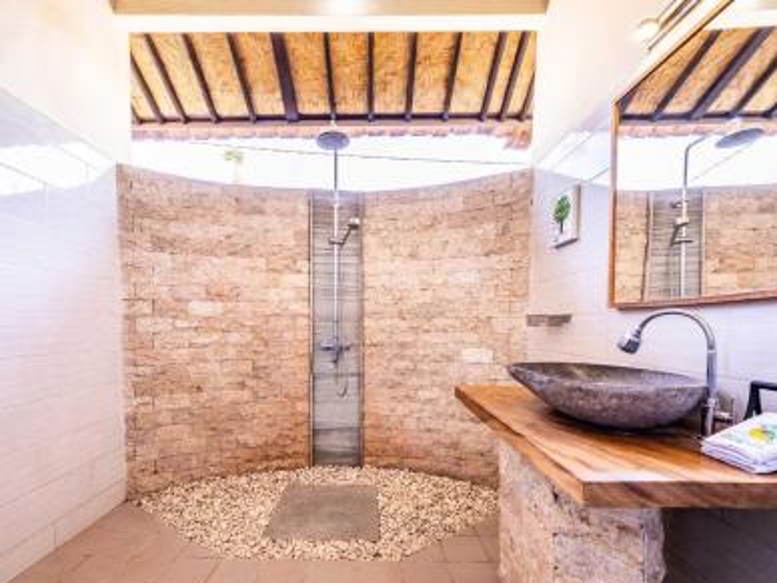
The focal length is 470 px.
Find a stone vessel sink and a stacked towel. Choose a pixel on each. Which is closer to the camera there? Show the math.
Stone vessel sink: pixel (611, 393), depth ≈ 102.9 cm
Stacked towel: pixel (765, 443), depth ≈ 90.5 cm
Depths: 90.5 < 102.9
Answer: stacked towel
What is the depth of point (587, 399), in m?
1.055
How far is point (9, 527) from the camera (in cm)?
152.6
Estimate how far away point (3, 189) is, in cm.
150.1
